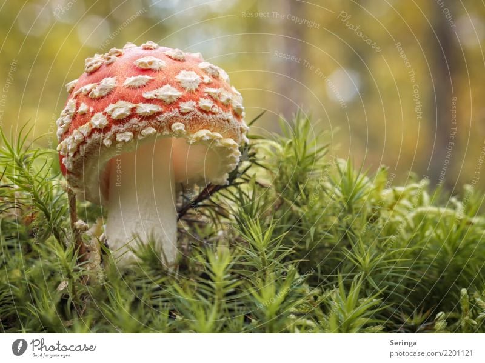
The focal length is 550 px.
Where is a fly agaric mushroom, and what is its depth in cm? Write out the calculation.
Position in the image: (148, 138)
Endpoints: (108, 243), (180, 51)
Size in the image = sqrt((180 - 108)**2 + (243 - 51)**2) = 205 px
True size ~ 7.3 cm
Depth = focal length * true size / size in the image = 550 * 7.3 / 205 = 19.6 cm
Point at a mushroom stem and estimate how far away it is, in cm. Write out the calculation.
Position in the image: (142, 202)
Endpoints: (133, 260), (146, 141)
Size in the image = sqrt((146 - 133)**2 + (260 - 141)**2) = 120 px
True size ~ 4.6 cm
Depth = focal length * true size / size in the image = 550 * 4.6 / 120 = 21.1 cm
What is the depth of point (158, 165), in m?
0.212
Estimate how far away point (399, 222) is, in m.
0.241
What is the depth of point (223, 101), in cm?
19.6
